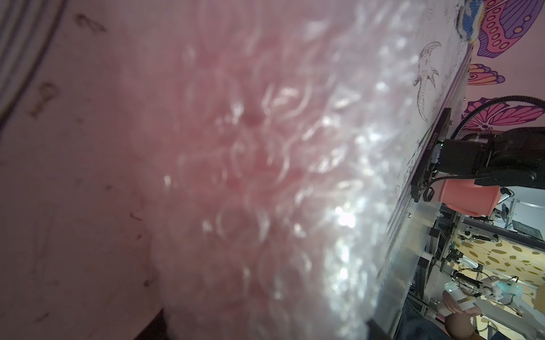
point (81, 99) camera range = 5 cm
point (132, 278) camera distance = 7 cm
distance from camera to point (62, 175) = 5 cm
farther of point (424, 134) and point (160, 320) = point (424, 134)
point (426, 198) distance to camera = 41 cm
